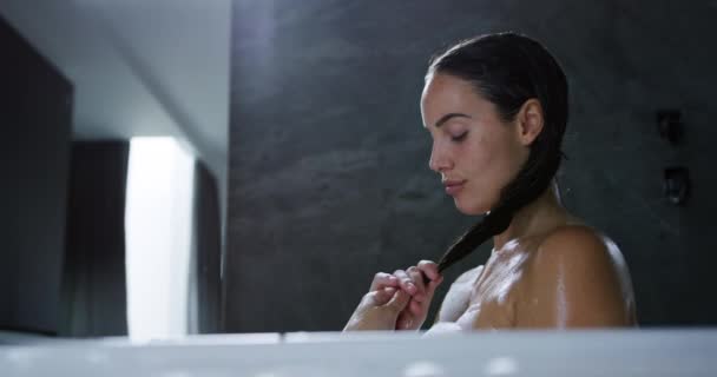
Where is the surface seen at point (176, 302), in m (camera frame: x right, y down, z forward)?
(-0.48, 0.30, 2.04)

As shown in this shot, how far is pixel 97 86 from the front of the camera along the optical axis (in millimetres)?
2262

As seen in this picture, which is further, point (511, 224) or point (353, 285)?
point (353, 285)

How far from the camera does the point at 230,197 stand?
202 centimetres

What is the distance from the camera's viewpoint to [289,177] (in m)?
2.00

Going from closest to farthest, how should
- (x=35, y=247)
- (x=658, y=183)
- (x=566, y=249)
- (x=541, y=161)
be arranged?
(x=566, y=249) → (x=541, y=161) → (x=658, y=183) → (x=35, y=247)

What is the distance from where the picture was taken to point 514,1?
1.98m

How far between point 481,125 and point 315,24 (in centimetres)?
114

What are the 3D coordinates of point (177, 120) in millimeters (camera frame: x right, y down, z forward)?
(-514, -193, 2191)

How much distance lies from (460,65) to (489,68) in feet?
0.14

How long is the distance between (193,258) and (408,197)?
0.58m

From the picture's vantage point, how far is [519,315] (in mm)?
891

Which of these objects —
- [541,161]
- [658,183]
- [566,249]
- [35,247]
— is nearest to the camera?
[566,249]

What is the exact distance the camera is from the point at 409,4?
80.6 inches

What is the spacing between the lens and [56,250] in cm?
216

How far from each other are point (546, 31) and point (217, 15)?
2.99 ft

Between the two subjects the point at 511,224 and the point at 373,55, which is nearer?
the point at 511,224

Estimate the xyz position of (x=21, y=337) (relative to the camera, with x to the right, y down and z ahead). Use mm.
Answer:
(-899, 398, 2061)

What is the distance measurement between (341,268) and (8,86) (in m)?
1.15

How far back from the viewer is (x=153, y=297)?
81.0 inches

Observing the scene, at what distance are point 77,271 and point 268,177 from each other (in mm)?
604

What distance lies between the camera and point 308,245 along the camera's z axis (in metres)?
1.96
